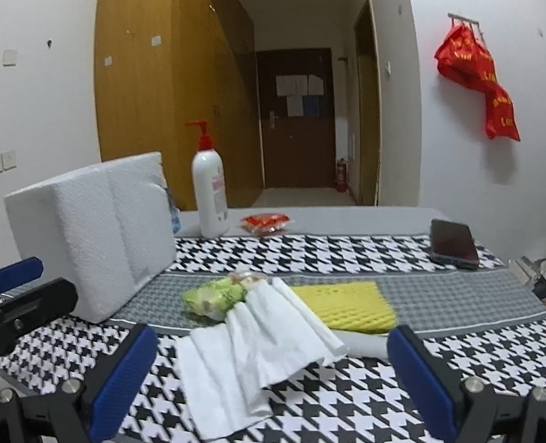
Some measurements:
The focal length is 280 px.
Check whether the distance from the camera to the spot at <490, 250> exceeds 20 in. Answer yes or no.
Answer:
yes
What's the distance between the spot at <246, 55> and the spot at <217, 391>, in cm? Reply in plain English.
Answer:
The distance separating the spot at <246, 55> and the spot at <217, 391> is roughly 354.0 cm.
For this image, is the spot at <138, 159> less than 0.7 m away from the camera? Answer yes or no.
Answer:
yes
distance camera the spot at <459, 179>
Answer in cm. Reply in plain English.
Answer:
Relative to the camera, the spot at <459, 179> sits at a depth of 119.0 cm.
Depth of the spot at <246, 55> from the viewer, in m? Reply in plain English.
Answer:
From the lens, the spot at <246, 55> is about 2.958 m away.
